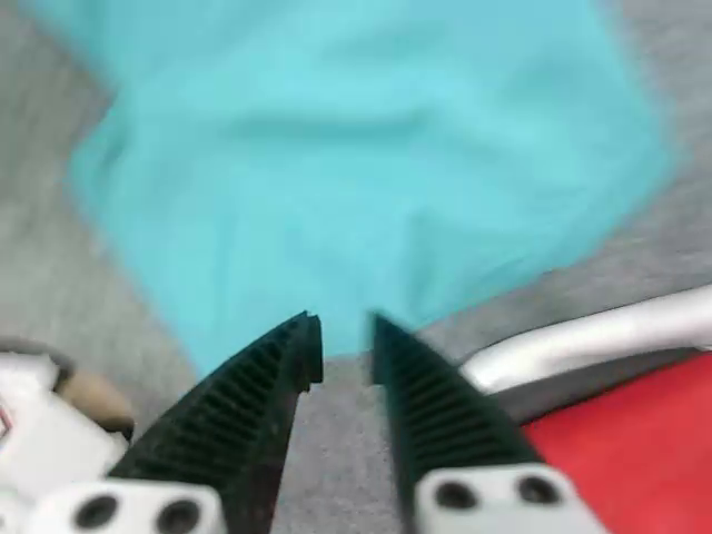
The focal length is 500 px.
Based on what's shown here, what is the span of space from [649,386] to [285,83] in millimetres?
187

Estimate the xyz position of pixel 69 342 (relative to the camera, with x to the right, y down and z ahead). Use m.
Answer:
(-0.130, 0.038, 0.236)

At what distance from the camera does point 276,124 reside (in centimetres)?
18.9

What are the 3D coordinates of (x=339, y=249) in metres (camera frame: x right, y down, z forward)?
(-0.004, -0.005, 0.212)

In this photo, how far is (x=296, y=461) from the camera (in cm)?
27.0

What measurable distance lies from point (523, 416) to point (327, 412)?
0.094m

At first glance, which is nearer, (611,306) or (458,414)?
(458,414)

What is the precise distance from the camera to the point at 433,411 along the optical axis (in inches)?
3.78

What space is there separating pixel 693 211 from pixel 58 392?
0.973 feet

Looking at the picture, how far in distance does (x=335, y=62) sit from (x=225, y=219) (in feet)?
0.249

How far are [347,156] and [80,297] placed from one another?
5.31 inches

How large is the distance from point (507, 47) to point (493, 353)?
0.129 m

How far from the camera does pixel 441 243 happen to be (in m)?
0.210

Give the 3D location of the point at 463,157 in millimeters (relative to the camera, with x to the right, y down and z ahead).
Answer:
(43, -40, 194)

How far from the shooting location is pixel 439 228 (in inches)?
8.16

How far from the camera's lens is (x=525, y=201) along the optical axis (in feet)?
0.661

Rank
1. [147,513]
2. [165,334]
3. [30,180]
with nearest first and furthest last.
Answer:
[147,513]
[30,180]
[165,334]

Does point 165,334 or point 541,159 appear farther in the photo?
point 165,334

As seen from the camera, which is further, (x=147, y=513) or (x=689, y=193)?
(x=689, y=193)

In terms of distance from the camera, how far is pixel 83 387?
0.248 metres

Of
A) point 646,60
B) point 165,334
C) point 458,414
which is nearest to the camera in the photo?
point 458,414

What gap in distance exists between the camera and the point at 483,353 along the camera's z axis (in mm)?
234

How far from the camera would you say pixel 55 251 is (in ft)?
0.706
